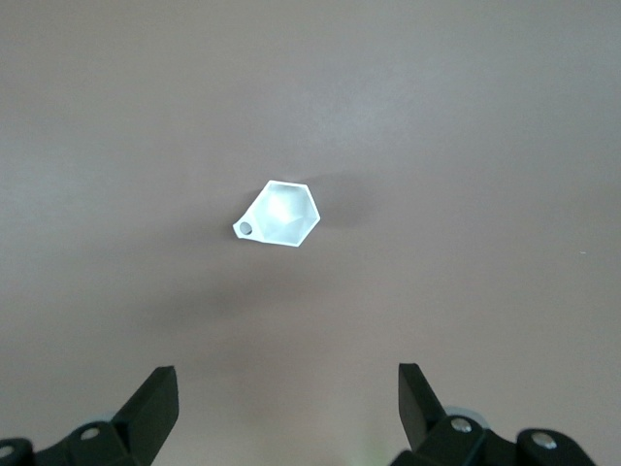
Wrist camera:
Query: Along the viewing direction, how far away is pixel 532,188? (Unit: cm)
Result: Seen from the camera, pixel 532,188 lies at a depth of 54.5 cm.
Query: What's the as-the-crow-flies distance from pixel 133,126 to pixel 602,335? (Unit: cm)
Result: Going straight from pixel 133,126 to pixel 602,335 covers 78.2 cm.
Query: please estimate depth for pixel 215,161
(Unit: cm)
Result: The range from the camera to pixel 215,161 is 53.3 cm.
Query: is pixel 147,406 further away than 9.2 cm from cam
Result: yes
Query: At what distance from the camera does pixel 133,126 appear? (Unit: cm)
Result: The camera is separated from pixel 133,126 by 52.2 cm.
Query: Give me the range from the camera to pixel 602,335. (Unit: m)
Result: The camera sees pixel 602,335 at a depth of 0.594 m.
